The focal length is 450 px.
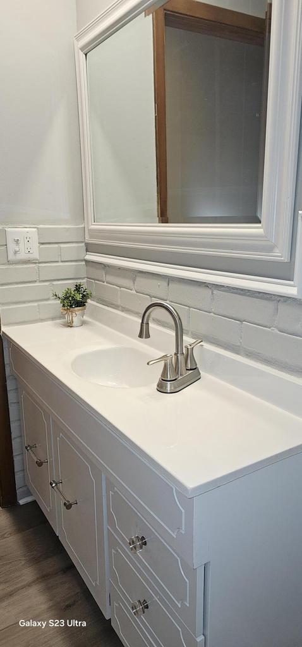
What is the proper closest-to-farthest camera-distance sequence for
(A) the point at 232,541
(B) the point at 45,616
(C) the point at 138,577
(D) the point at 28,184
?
(A) the point at 232,541 → (C) the point at 138,577 → (B) the point at 45,616 → (D) the point at 28,184

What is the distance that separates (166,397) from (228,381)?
164 millimetres

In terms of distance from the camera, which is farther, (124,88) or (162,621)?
(124,88)

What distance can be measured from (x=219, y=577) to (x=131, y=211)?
1.07m

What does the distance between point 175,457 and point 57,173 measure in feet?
4.05

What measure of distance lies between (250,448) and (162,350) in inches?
22.6

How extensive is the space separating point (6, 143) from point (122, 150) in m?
0.40

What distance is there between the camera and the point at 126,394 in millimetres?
1049

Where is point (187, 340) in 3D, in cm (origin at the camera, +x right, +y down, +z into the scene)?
(10, 5, 122)

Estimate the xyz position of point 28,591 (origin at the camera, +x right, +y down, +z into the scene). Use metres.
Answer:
(-0.38, 0.84, 1.42)

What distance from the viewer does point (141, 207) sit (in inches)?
55.7

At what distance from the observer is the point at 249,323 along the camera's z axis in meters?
1.02

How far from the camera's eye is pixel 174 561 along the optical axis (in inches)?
32.8

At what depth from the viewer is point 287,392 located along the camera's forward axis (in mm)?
933

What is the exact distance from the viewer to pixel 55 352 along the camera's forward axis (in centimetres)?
138

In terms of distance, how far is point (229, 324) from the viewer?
108 centimetres

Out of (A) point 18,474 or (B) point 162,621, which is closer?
(B) point 162,621

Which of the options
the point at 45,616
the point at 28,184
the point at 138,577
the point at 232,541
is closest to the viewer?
the point at 232,541

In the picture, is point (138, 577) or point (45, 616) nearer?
point (138, 577)

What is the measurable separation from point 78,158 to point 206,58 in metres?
0.74

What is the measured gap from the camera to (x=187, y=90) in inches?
44.9

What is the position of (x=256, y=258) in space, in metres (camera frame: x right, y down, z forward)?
(0.22, -0.14, 0.95)

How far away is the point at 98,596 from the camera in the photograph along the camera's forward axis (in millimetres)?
1232
